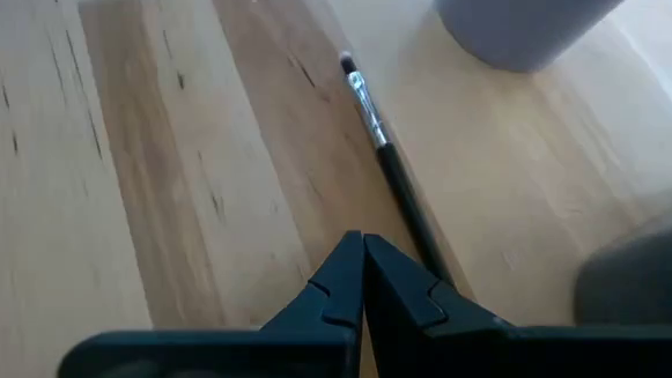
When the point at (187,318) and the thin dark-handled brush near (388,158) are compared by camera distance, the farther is the thin dark-handled brush near (388,158).
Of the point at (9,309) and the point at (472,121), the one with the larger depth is the point at (472,121).
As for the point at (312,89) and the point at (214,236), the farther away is the point at (312,89).
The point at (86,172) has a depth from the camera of 0.105 m.
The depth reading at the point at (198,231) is 0.106 m.
